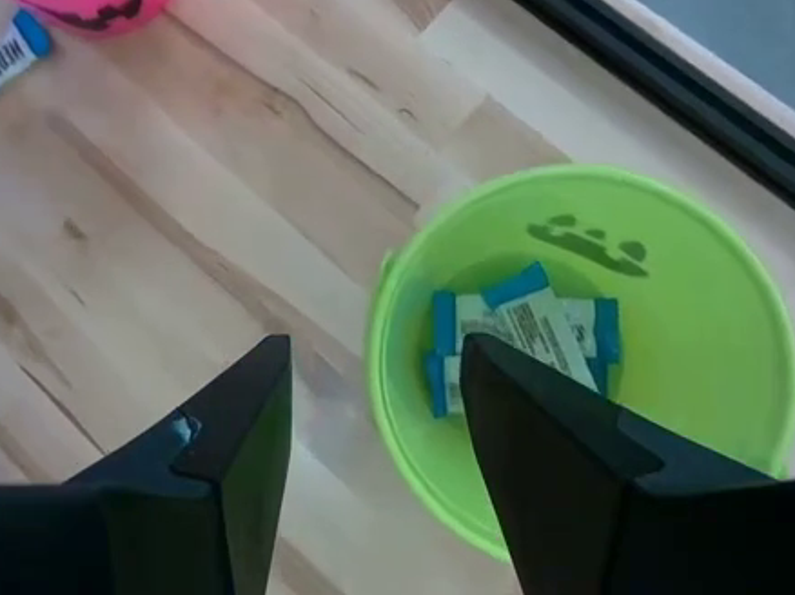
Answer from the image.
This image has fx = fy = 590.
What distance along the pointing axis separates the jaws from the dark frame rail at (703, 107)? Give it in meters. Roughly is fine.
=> 0.22 m
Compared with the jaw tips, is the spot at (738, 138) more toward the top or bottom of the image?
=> top
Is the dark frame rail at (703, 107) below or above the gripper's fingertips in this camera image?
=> above
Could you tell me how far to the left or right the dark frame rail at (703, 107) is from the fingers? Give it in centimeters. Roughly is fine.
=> right 18 cm
